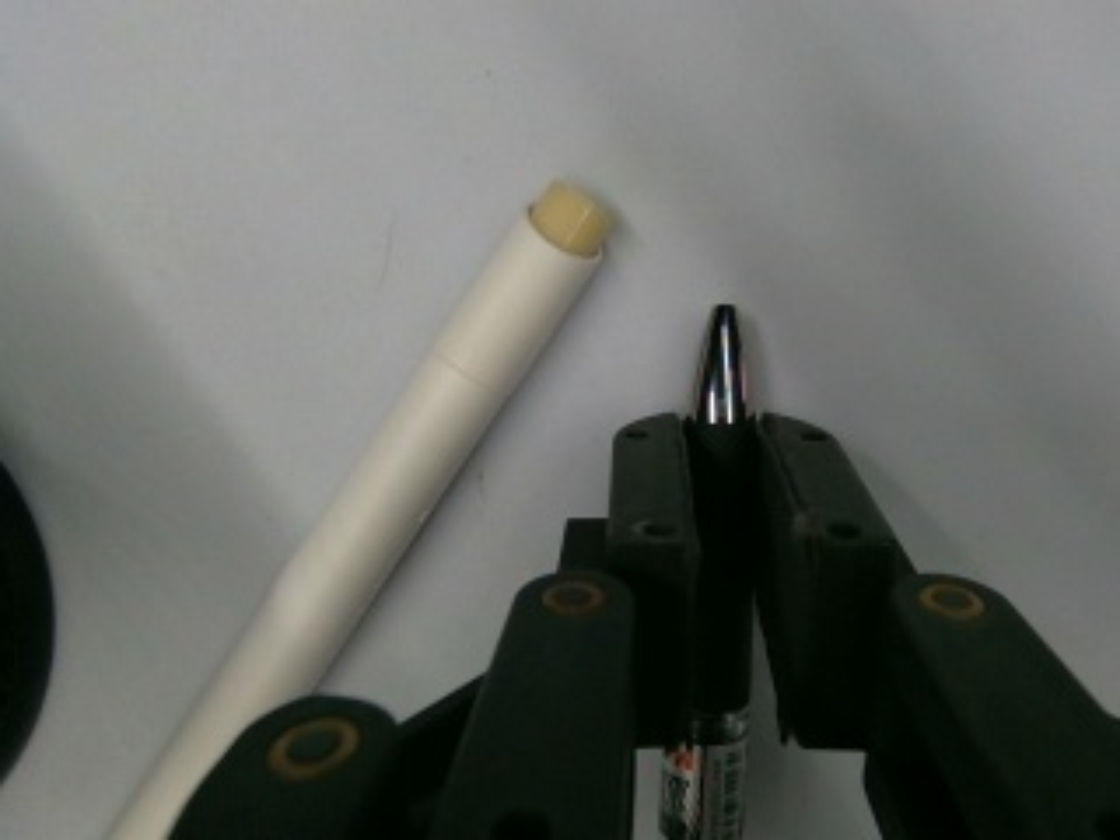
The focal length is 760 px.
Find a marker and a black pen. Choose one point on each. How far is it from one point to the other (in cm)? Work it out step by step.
Marker: pixel (526, 288), depth ≈ 10.2 cm
Black pen: pixel (701, 778), depth ≈ 9.1 cm
Difference across the image ≈ 6.5 cm
Depth difference = 10.2 - 9.1 = 1.1 cm
Total distance = √(difference across the image² + depth difference²) = √(6.5² + 1.1²) = 6.6 cm
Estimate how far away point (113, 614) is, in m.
0.12
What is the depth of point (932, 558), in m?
0.11
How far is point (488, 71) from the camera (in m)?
0.11
